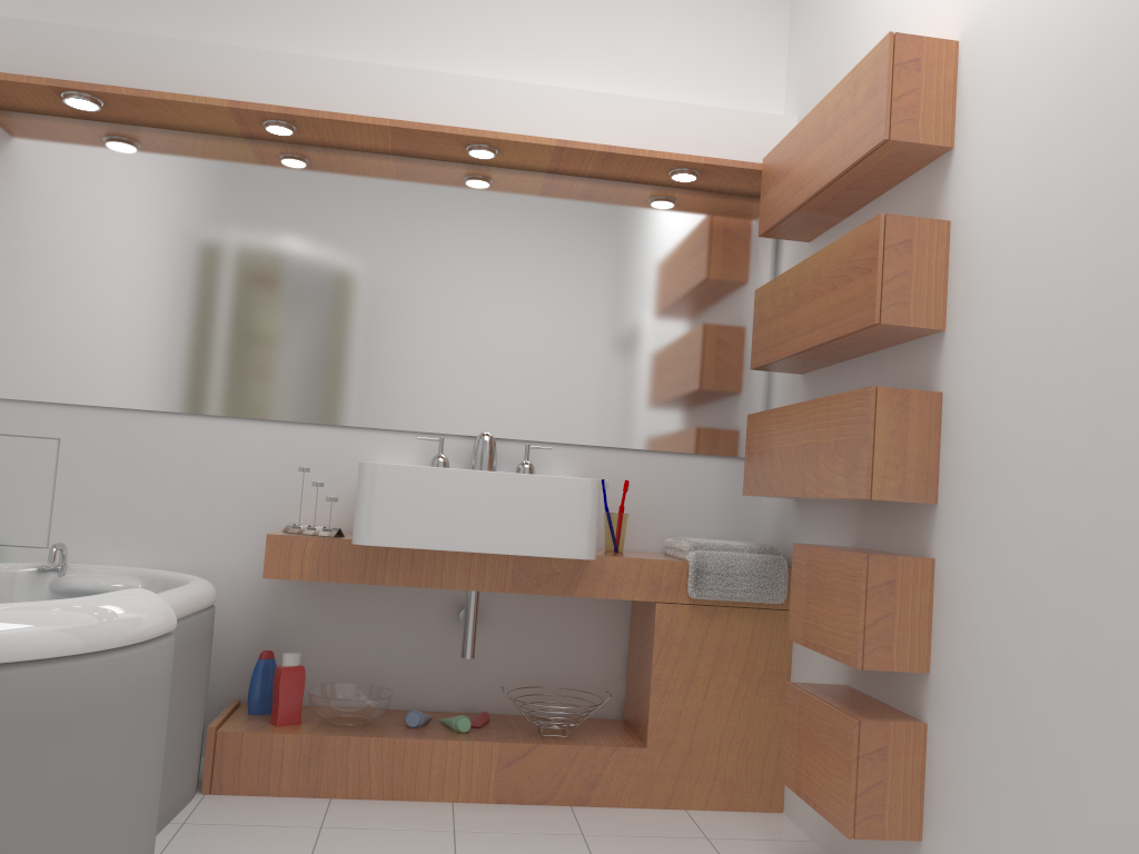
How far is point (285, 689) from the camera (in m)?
2.791
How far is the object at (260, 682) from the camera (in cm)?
291.7
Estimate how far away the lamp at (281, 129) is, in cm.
298.9
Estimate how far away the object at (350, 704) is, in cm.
288.2
